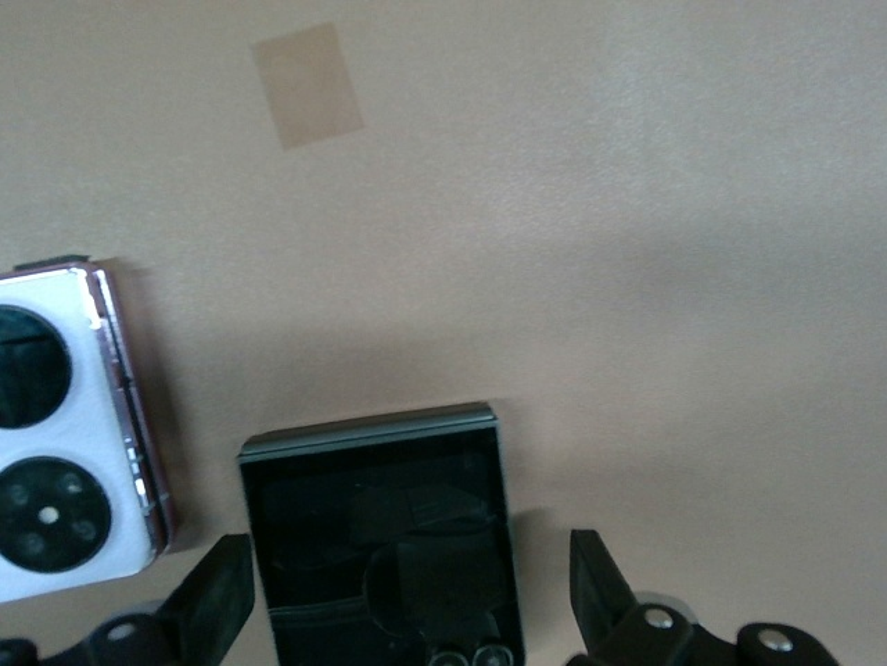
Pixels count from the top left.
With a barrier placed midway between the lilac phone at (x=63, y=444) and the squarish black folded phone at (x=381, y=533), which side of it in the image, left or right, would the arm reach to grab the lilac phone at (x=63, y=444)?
left
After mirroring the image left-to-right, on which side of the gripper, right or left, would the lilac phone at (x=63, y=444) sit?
right
